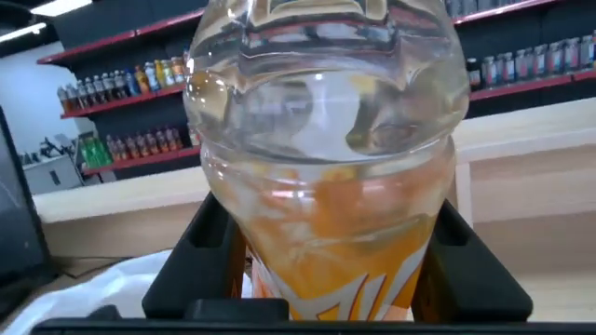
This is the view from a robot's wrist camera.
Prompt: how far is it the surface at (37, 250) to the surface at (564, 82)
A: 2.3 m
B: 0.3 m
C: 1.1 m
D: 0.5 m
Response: A

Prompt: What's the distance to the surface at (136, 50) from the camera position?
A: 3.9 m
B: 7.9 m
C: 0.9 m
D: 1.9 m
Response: D

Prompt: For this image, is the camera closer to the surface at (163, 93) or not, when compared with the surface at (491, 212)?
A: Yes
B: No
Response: B

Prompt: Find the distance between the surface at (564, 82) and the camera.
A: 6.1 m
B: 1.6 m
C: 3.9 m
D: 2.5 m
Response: B

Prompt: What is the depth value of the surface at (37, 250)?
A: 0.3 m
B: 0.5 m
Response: B

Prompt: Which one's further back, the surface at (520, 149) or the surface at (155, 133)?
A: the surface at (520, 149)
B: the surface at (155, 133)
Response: B

